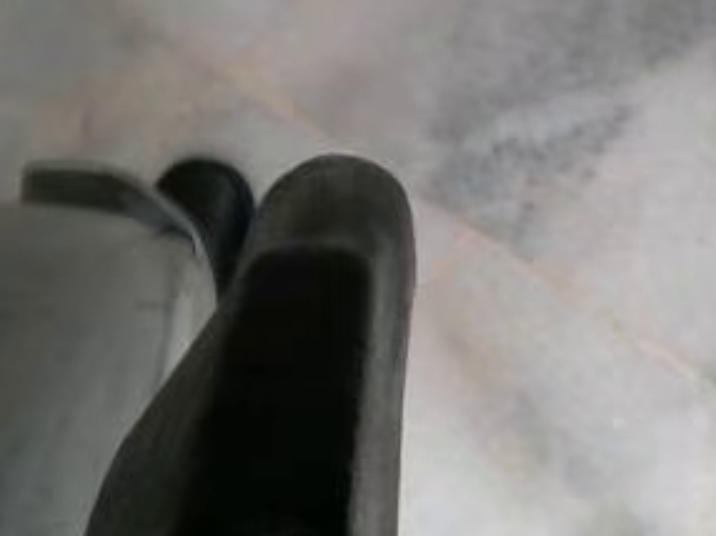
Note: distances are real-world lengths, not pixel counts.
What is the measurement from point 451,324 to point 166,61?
0.242 m

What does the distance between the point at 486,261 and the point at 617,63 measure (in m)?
0.150

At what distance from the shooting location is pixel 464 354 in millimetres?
652

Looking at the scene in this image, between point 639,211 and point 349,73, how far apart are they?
20.3cm

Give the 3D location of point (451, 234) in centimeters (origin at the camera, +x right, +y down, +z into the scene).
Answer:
(5.9, -2.2, 64.1)

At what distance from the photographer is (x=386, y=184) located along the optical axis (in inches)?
4.14

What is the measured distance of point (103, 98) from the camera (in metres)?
0.636

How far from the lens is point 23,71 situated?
636mm

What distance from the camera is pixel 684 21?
61.3 centimetres

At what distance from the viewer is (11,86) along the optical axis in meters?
0.638

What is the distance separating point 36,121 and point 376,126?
0.210 meters

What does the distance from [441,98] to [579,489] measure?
0.264 meters

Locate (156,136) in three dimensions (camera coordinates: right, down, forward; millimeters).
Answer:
(-124, -83, 639)

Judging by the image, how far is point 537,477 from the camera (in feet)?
2.173

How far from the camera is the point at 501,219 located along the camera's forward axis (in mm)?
638

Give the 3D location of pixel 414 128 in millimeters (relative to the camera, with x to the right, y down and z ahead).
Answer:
(35, -88, 632)

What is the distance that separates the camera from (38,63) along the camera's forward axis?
635 mm
